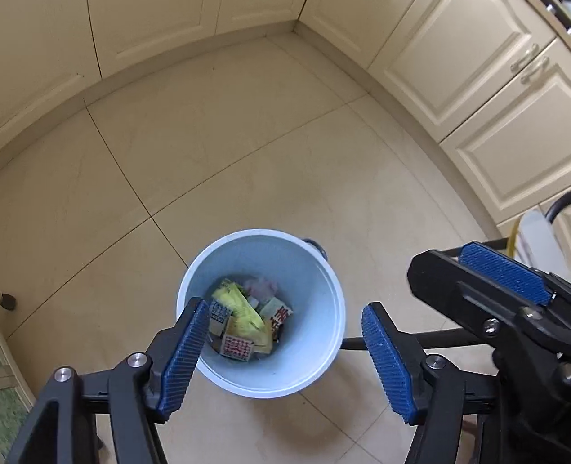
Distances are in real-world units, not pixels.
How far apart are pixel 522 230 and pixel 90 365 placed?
83.4 cm

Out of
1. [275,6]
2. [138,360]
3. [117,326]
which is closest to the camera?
[138,360]

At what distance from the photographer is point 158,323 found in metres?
0.658

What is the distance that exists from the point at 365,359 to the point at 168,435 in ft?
1.892

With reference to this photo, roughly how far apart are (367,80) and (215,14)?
0.717 metres

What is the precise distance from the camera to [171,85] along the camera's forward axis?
3.010ft

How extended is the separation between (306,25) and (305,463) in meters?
1.731

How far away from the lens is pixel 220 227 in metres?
0.792

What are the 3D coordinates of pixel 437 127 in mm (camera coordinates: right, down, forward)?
(621, -430, 1027)

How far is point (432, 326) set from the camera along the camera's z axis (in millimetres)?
846

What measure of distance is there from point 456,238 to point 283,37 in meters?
1.201

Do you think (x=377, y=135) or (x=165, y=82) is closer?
(x=165, y=82)

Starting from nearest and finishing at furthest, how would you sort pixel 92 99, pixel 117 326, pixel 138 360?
pixel 138 360 → pixel 117 326 → pixel 92 99

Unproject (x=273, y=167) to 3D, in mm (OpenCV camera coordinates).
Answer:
(-39, -201, 904)

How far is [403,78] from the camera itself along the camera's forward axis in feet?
3.299

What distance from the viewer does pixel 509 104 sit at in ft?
2.349

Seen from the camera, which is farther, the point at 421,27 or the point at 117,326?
the point at 421,27

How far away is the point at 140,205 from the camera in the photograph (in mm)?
749

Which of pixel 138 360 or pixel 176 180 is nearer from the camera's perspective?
pixel 138 360

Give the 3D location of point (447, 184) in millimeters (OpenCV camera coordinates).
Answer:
(709, -209, 1132)

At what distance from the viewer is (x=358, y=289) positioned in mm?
827

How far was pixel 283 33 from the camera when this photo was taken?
1204mm

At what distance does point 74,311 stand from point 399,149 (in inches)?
49.46
